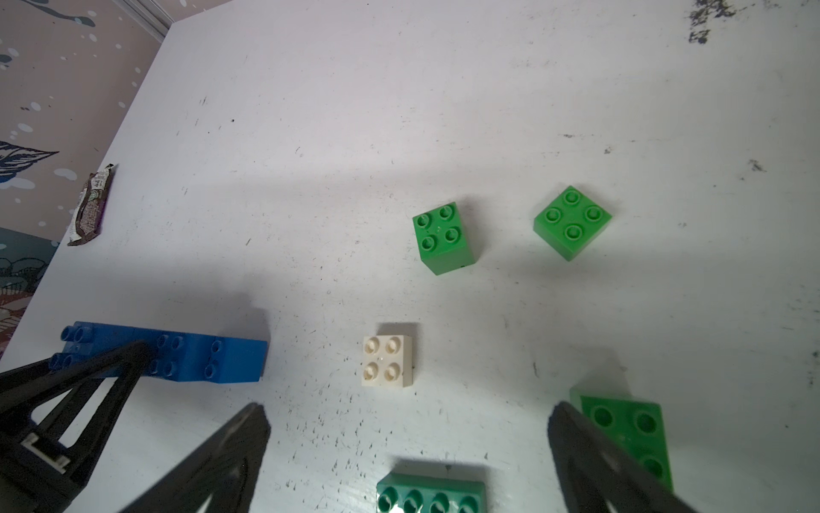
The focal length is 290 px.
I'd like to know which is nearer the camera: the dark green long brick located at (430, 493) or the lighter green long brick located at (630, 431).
the lighter green long brick

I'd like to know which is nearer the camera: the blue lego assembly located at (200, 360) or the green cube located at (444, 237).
the green cube

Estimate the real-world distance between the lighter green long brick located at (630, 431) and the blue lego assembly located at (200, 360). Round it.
27 centimeters

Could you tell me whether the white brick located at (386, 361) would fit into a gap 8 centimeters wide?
yes

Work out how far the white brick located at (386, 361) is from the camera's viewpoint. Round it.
20 centimeters

